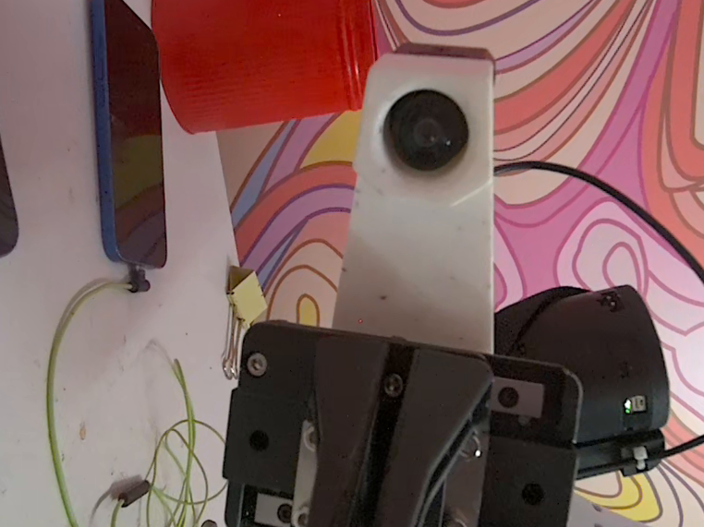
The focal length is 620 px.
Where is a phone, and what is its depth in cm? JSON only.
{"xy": [126, 53], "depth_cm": 36.7}
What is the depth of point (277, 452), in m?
0.192
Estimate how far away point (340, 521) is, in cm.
11.7
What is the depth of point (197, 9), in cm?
43.7
